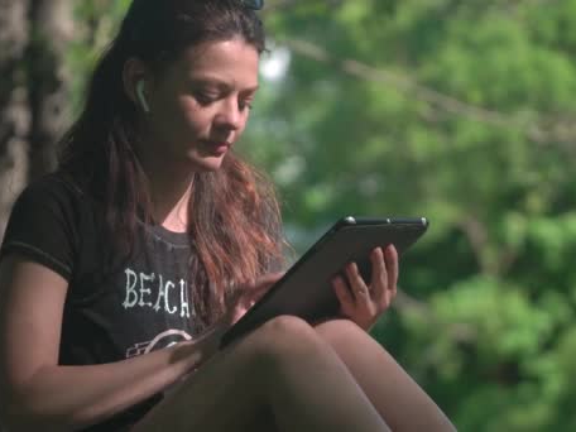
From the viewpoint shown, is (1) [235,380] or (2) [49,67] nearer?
(1) [235,380]

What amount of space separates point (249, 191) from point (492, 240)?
141 ft

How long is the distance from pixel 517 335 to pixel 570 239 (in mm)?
1810

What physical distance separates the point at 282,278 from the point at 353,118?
47.1 metres

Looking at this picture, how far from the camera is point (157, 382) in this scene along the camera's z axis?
217 inches

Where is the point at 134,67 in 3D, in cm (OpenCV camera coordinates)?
(-32, -31, 621)

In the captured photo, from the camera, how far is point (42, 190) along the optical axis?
573 centimetres

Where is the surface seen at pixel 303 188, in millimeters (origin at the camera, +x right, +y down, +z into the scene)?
(284, -489, 53600)

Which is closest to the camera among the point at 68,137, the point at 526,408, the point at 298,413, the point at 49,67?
the point at 298,413

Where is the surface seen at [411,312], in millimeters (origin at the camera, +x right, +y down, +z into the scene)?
(1888, 1481, 45680)

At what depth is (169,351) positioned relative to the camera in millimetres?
5560

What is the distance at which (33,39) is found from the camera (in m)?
13.5

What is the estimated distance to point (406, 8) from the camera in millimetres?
48493

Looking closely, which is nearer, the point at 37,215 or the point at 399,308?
the point at 37,215

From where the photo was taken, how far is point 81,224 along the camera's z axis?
578 centimetres

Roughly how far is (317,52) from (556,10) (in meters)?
28.4

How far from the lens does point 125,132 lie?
6.24 m

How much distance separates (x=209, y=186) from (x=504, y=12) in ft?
137

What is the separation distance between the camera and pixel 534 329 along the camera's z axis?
4686 cm

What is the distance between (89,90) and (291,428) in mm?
1440

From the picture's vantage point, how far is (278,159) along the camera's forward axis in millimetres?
26079

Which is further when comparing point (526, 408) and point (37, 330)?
point (526, 408)

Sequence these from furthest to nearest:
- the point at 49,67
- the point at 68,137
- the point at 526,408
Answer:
the point at 526,408
the point at 49,67
the point at 68,137
